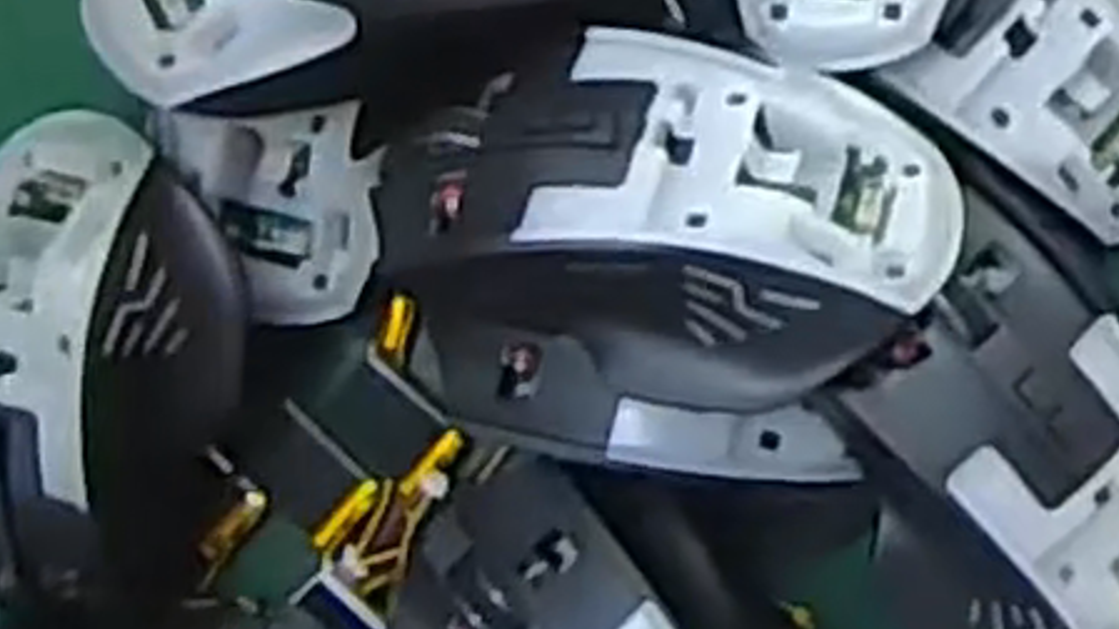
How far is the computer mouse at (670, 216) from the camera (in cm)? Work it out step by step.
Endpoints: (396, 151), (936, 300)
Real size ≈ 11.2 cm
Size in the image = √((936 - 396)² + (300 - 151)²) = 560 px
Focal length ≈ 1750 px
Distance from the camera = focal length × real size / size in the image = 1750 × 11.2 / 560 = 35.0 cm
